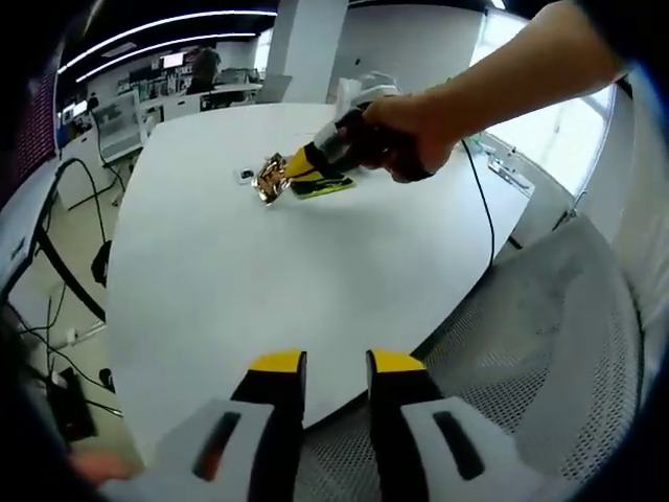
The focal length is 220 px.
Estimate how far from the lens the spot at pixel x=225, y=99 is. That's 189.7 centimeters.
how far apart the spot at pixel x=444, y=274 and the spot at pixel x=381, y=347 Looks like 14.8 centimeters.
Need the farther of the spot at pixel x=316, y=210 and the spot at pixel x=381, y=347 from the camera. The spot at pixel x=316, y=210 is deeper.
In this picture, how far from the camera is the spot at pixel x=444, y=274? 27.6 centimeters or so.
